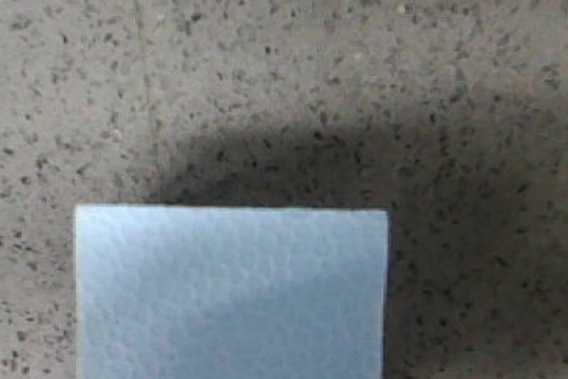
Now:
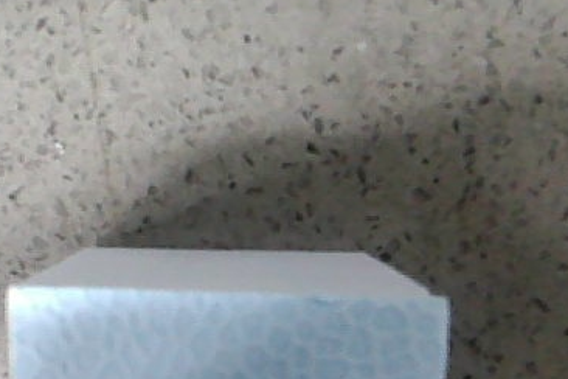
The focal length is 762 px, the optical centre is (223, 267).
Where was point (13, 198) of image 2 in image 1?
[80, 172]
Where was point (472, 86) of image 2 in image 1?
[445, 87]
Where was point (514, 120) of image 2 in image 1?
[478, 114]
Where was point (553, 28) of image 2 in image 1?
[508, 43]
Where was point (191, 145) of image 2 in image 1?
[222, 132]
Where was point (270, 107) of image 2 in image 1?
[286, 103]
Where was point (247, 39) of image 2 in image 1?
[268, 50]
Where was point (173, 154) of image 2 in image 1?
[207, 139]
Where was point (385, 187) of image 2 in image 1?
[376, 166]
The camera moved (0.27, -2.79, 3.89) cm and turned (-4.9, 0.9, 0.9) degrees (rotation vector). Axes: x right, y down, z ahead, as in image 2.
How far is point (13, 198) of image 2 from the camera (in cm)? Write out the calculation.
Match in image 1: (80, 172)
Lens distortion: small
With the camera's turn undone = (80, 172) rotated by (4.9, -0.9, -0.9) degrees = (63, 107)
Disparity in y = 107 - 198 = -91 px
Pixels from centre = 107 - 267 = -160 px
Depth = (focal length * move down - pixels from centre * move ahead) / disparity = (762 * (-2.79) - (-160) * 3.89) / (-91) = (-2125.98 - (-622.4)) / (-91) = -1503.58 / (-91) = 16.5 cm
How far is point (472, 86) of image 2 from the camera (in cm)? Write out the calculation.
Match in image 1: (445, 87)
Lens distortion: small
With the camera's turn undone = (445, 87) rotated by (4.9, -0.9, -0.9) degrees = (434, 14)
Disparity in y = 14 - 86 = -72 px
Pixels from centre = 14 - 267 = -253 px
Depth = (focal length * move down - pixels from centre * move ahead) / disparity = (762 * (-2.79) - (-253) * 3.89) / (-72) = (-2125.98 - (-984.17)) / (-72) = -1141.81 / (-72) = 15.9 cm
